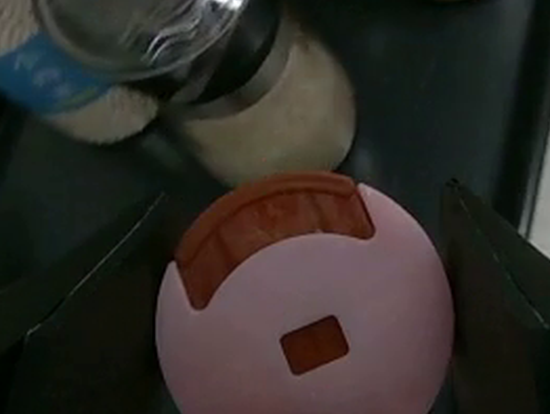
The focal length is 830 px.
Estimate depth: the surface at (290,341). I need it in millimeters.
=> Close to 114 millimeters.
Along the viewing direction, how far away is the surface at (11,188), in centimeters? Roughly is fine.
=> Approximately 35 centimeters.
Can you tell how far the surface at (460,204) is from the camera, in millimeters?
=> Roughly 128 millimeters.
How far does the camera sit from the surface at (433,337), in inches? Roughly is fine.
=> Around 5 inches.
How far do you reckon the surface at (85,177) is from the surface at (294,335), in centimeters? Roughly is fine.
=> approx 24 centimeters
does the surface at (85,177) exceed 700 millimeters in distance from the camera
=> no
